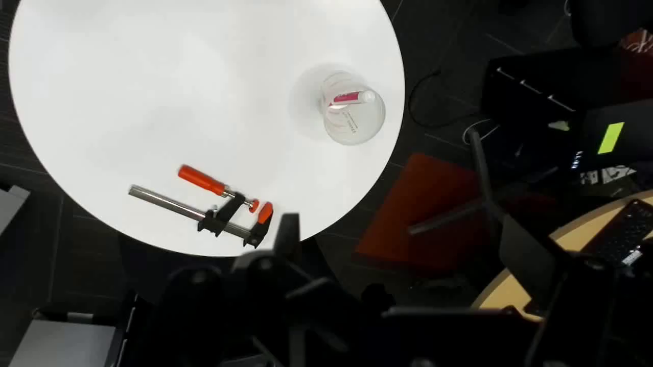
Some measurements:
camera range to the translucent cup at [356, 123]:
598 millimetres
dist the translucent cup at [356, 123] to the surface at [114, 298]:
1598 millimetres
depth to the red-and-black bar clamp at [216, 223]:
706 millimetres
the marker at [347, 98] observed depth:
561 millimetres
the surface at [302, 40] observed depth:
573 millimetres
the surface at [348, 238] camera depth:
1841 millimetres
